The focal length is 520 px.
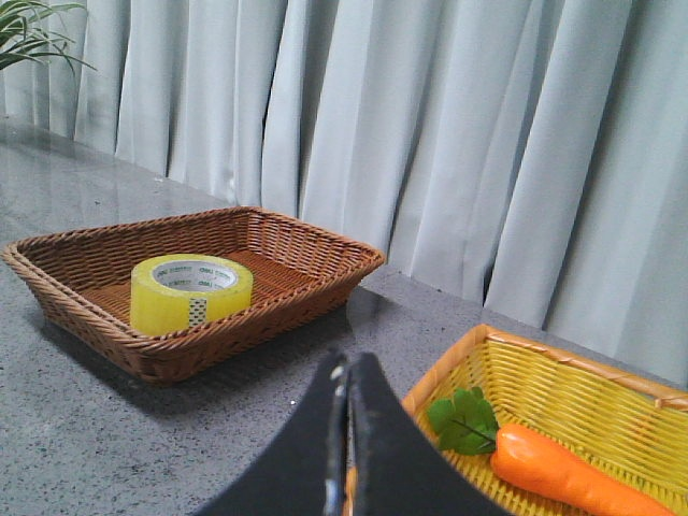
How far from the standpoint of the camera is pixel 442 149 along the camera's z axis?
0.681 m

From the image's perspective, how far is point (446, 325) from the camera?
0.633 meters

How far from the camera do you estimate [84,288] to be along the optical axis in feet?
1.785

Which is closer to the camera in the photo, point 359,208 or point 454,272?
point 454,272

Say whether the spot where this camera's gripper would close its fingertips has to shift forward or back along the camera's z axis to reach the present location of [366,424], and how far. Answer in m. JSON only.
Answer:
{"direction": "back", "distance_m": 0.033}

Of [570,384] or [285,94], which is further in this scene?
[285,94]

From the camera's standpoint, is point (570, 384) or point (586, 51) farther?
point (586, 51)

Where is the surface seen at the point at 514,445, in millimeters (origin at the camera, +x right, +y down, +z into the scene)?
(117, 139, 372)

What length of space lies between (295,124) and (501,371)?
1.713 feet

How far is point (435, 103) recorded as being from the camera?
28.55 inches

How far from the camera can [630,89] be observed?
0.585m

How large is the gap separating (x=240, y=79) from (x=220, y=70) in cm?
7.0

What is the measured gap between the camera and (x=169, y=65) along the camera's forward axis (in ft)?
3.370

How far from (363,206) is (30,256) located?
444mm

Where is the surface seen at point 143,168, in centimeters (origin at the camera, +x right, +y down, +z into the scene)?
(-43.4, -16.7, 112.2)

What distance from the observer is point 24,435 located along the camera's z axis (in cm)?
36.2

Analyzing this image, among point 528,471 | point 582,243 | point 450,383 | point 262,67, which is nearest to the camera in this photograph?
point 528,471

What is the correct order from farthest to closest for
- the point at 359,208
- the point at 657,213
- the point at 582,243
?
the point at 359,208, the point at 582,243, the point at 657,213

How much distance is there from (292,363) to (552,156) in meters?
0.377

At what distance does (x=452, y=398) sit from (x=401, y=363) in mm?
156

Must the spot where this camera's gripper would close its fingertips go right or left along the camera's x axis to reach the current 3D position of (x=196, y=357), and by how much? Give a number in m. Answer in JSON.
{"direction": "left", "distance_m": 0.122}

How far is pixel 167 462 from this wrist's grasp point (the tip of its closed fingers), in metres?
0.296

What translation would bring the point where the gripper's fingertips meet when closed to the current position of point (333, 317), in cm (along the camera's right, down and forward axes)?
(-1.7, 4.9, 48.6)

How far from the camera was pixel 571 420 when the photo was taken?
1.450ft

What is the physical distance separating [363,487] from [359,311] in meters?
0.562

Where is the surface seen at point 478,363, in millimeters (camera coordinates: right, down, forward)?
(114, 102, 460)

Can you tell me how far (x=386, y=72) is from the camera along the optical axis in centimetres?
73.4
